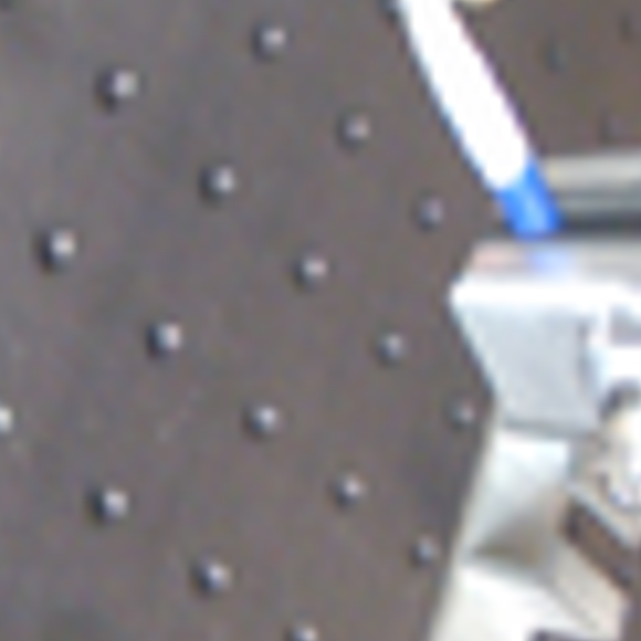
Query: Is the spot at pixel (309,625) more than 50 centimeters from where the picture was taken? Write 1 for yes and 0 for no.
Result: 0
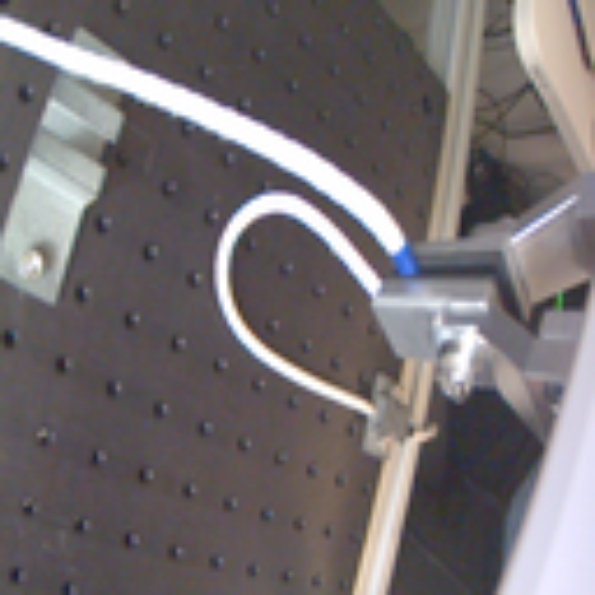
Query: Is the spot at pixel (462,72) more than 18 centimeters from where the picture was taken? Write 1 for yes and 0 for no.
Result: 1
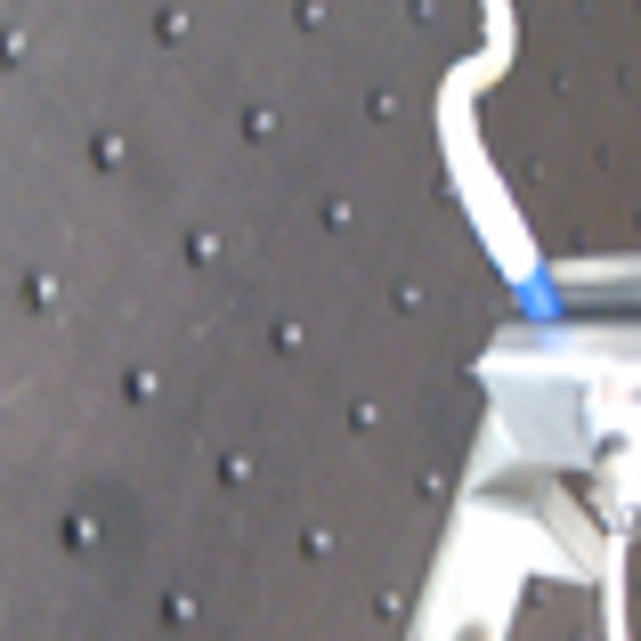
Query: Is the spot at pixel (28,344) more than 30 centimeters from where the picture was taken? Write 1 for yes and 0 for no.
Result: 0
